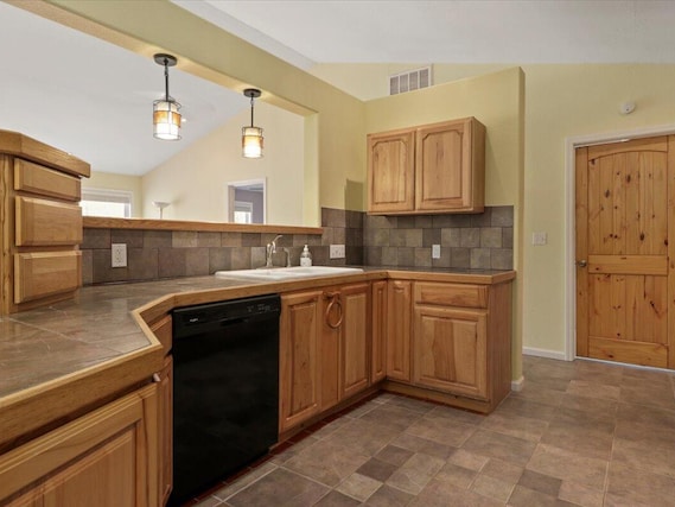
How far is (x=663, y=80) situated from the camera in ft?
10.6

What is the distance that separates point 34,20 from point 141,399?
427 centimetres

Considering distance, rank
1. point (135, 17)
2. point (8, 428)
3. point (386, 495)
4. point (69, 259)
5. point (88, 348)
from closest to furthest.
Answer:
point (8, 428) < point (88, 348) < point (69, 259) < point (386, 495) < point (135, 17)

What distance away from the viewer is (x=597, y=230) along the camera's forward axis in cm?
365

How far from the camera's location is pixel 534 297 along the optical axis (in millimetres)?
3888

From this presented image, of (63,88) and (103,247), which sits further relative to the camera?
(63,88)

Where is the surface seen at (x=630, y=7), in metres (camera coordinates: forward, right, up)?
(2.41, 1.75, 1.46)

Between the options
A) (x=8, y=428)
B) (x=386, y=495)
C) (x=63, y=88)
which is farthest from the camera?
(x=63, y=88)

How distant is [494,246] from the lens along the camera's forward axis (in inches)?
120

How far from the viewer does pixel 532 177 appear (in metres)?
3.90

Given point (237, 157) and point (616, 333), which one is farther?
point (237, 157)

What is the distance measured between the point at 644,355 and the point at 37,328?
4232mm

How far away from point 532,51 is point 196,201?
5.02 m

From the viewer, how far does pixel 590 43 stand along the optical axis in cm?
306

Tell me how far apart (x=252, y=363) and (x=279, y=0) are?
2751 mm

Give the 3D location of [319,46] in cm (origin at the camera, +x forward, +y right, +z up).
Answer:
(432, -18, 215)

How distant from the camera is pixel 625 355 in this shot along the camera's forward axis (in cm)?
357

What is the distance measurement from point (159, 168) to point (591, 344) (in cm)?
667

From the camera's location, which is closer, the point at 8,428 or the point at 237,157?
the point at 8,428

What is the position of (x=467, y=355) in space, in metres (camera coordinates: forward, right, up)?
(2.60, 0.83, -0.65)

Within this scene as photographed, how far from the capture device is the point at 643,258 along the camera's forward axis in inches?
136

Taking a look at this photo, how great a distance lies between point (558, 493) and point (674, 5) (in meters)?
2.69

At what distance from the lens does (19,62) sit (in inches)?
164
